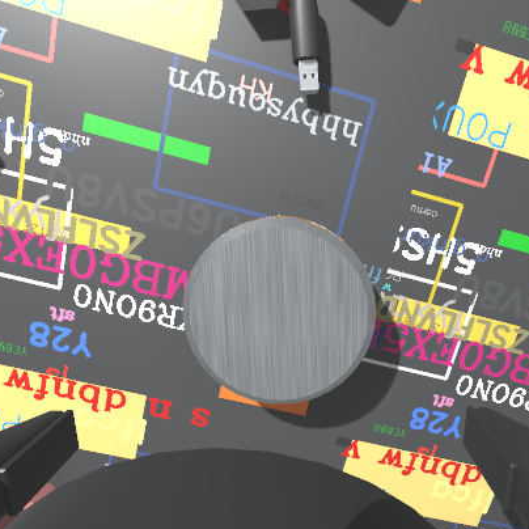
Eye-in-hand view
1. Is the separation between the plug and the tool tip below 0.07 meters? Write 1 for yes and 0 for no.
0
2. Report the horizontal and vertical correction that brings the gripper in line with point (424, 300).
Right 0.070 meters; up 0.007 meters.
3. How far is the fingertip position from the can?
0.077 meters.
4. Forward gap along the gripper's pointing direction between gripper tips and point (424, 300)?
0.113 meters.
